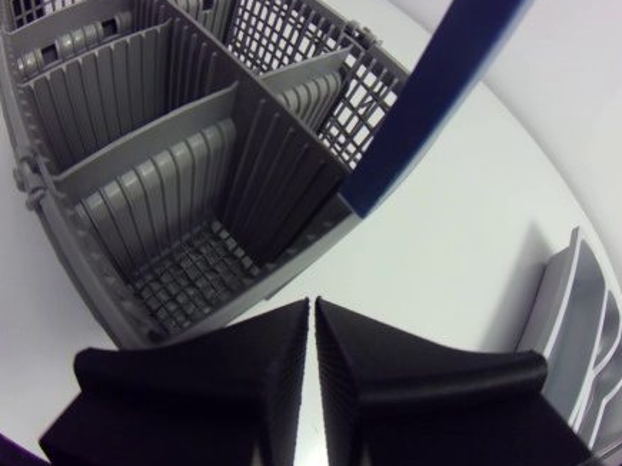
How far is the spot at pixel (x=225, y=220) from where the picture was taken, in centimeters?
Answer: Roughly 18.4 centimeters from the viewpoint.
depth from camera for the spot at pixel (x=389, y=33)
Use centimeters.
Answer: Somewhere near 39.6 centimeters.
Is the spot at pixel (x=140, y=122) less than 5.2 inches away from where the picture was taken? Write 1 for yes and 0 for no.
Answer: 0
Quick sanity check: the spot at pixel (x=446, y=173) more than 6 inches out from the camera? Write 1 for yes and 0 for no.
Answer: 1
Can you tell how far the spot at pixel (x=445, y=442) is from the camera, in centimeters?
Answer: Roughly 3.6 centimeters from the viewpoint.
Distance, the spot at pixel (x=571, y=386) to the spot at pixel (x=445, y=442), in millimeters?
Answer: Roughly 305 millimeters.
